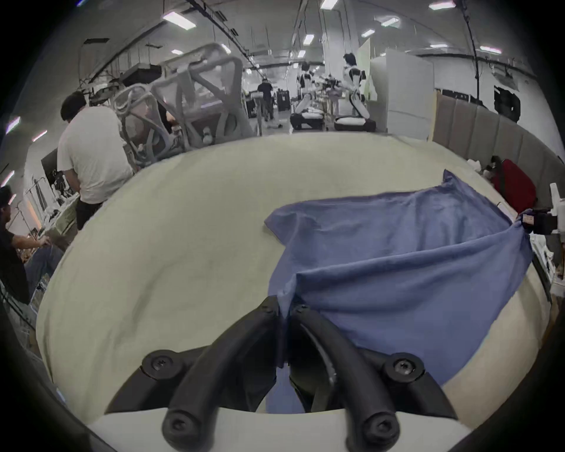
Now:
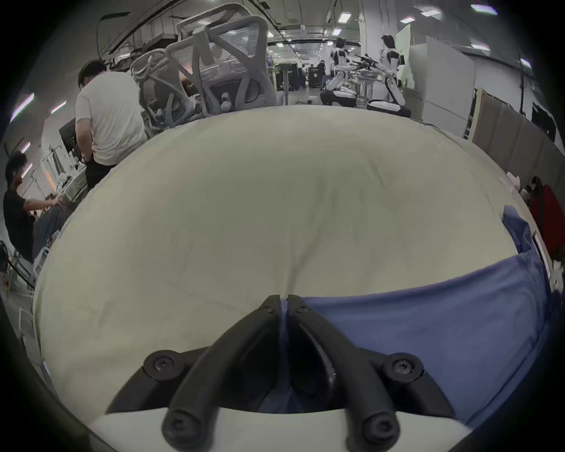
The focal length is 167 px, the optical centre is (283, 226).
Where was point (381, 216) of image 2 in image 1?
[347, 219]
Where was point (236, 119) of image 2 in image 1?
[218, 153]
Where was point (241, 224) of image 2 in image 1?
[250, 238]
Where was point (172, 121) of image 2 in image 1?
[153, 156]
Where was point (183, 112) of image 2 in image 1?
[163, 146]
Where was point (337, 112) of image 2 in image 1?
[308, 139]
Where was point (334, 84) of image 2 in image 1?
[302, 106]
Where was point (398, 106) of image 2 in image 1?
[363, 119]
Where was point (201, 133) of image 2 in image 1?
[191, 168]
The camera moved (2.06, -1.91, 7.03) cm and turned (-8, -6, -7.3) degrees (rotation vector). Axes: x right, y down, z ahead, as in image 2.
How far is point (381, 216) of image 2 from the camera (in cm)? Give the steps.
In image 1: (347, 219)
Lens distortion: too large to triangulate
Depth by eye ≈ 15.9 cm
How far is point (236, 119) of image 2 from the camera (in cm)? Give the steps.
In image 1: (218, 153)
Lens distortion: too large to triangulate
Depth by eye ≈ 52.1 cm
